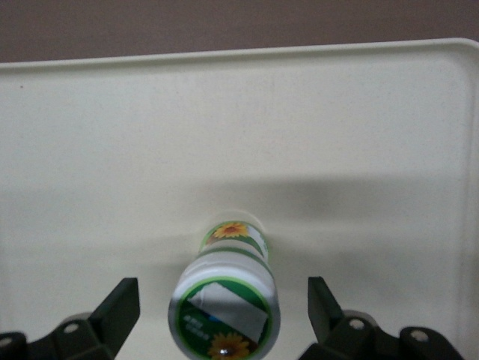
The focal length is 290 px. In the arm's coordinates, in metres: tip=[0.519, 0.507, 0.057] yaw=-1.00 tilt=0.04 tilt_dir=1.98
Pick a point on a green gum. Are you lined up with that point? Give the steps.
Green gum: pixel (227, 296)
Going straight down, the gripper lands at: (224, 280)
Error right in the image ≈ 0.004 m
Error up in the image ≈ 0.002 m
Image right, in the arm's axes = (cos(yaw), sin(yaw)) = (cos(-1.00), sin(-1.00)) = (0.540, -0.841)
Image up, in the arm's axes = (-sin(yaw), cos(yaw)) = (0.841, 0.540)
Move = error right × image right + error up × image up = 0.004 × (0.540, -0.841) + 0.002 × (0.841, 0.540) = (0.004, -0.002) m
New position = tip + move = (0.519, 0.507) + (0.004, -0.002) = (0.523, 0.505) m
Distance to move = √(0.004² + (-0.002)²) = 0.004 m
Lined up (within 0.02 m)? 0.004 < 0.02, so yes
